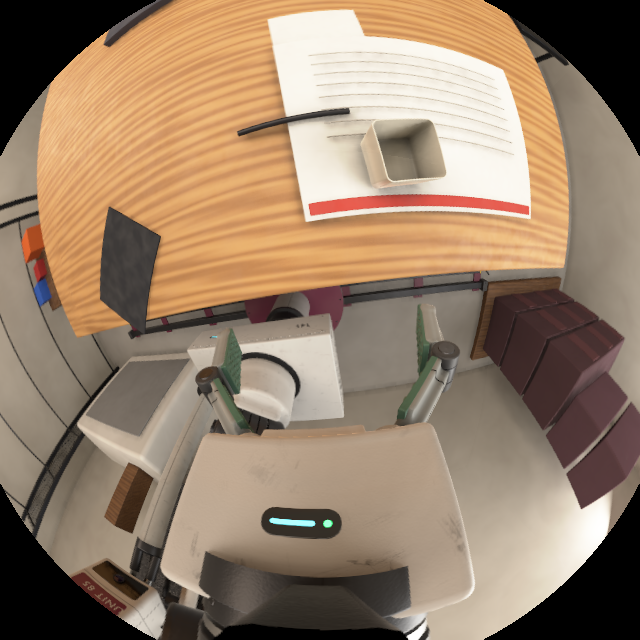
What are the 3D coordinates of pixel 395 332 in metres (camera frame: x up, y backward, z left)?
(-0.082, -1.353, -0.493)

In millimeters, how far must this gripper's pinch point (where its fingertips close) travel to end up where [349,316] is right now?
1161

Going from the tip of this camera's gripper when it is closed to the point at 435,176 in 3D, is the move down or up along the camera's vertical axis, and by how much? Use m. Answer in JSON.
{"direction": "up", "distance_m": 0.216}

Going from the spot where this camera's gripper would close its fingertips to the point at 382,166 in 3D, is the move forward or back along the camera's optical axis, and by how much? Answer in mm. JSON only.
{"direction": "forward", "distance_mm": 58}

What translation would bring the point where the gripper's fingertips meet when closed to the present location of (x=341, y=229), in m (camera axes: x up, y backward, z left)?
(0.167, -0.199, -0.035)

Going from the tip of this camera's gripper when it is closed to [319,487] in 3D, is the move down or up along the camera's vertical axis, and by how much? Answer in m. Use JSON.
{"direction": "down", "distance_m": 0.034}

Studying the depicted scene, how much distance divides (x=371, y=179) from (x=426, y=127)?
0.416ft

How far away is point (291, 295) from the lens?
0.904 m

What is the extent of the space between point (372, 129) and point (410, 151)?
0.128 metres

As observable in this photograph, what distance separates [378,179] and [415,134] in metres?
0.116

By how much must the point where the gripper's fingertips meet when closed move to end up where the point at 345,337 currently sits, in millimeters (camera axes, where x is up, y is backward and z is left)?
(-105, -1221, -161)

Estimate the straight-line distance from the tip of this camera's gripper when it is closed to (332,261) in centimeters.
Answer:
25.5

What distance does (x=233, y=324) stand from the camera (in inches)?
53.34

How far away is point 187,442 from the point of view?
40.0 centimetres

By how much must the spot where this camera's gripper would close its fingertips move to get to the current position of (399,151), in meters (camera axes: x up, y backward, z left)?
(0.291, -0.111, -0.131)

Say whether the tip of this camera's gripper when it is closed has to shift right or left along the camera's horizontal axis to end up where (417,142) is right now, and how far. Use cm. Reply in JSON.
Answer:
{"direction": "right", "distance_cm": 15.0}

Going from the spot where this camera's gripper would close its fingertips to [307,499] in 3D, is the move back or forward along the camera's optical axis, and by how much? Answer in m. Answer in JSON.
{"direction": "back", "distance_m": 0.118}

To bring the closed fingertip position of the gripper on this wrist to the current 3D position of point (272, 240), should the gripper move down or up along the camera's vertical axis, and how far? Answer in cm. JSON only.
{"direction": "up", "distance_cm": 15.2}

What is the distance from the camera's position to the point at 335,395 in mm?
544

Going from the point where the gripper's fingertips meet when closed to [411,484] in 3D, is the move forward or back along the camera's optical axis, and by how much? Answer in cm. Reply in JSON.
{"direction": "back", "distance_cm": 12.0}
